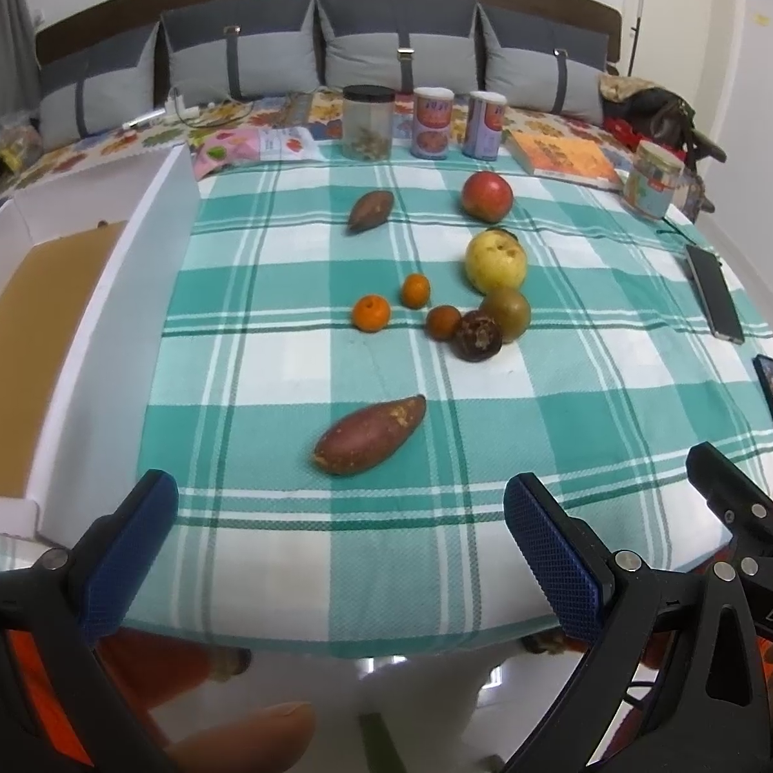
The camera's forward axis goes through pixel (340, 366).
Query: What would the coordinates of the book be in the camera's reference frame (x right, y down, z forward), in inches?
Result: [16.2, -14.6, 22.7]
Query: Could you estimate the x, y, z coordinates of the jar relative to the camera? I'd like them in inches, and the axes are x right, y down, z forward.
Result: [20.0, -11.5, 17.4]
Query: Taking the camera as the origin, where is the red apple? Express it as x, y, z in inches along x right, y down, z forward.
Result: [7.1, -7.8, 16.8]
